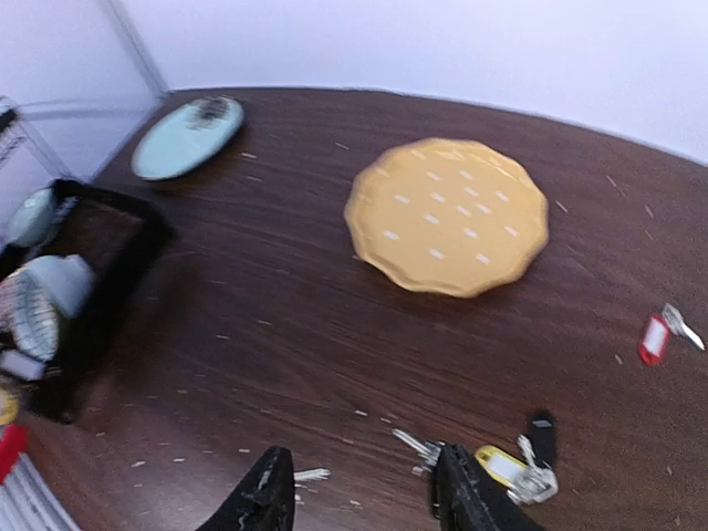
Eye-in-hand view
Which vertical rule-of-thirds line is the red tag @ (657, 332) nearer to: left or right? right
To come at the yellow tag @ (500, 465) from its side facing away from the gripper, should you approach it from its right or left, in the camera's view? right
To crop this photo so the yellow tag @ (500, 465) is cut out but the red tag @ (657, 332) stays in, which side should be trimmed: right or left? left
